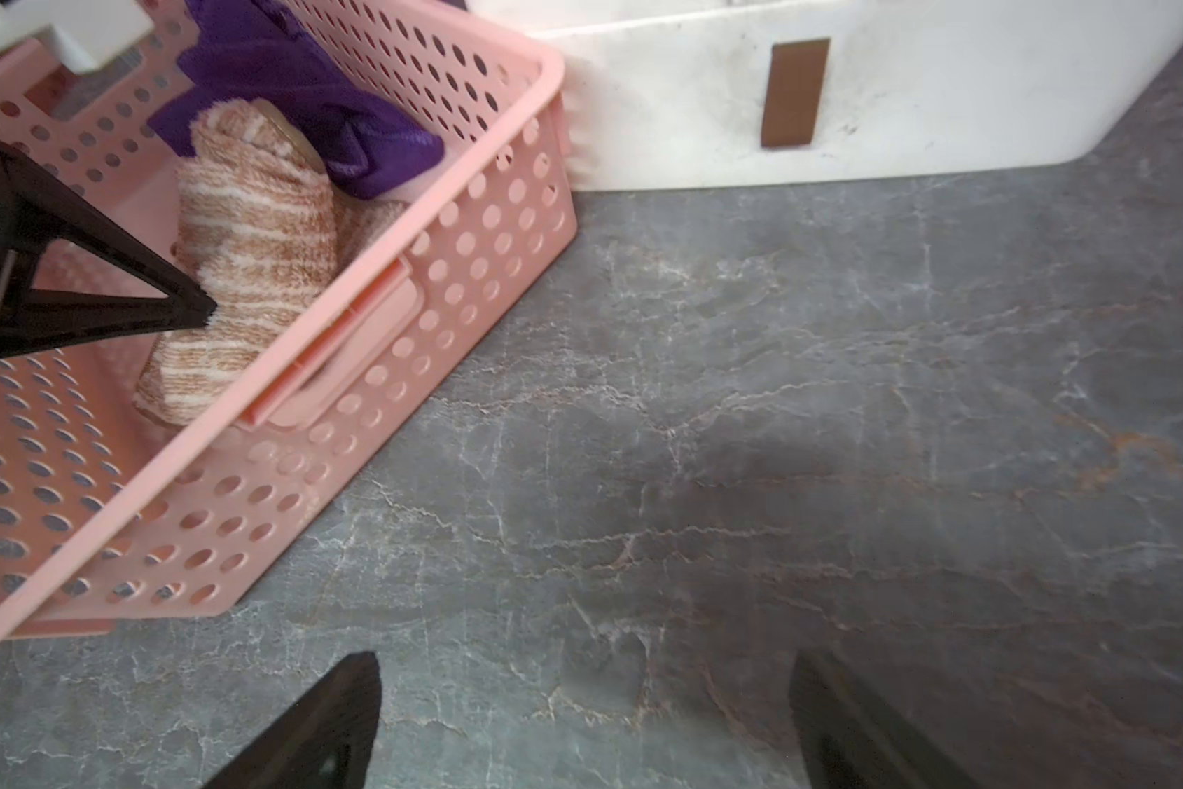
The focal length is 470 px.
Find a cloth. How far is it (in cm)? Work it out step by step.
Pixel: (253, 57)
Edges: (179, 66), (412, 121)
Span in the image = √((412 − 179)² + (121 − 66)²) = 239 px
True span ≈ 14.8 cm
Depth = focal length × true span ÷ span in the image = 470 × 14.8 ÷ 239 = 29.1 cm
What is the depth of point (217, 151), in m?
0.225
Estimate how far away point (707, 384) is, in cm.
20.4
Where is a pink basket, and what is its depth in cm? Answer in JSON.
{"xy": [57, 558], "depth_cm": 14.4}
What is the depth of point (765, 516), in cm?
17.8
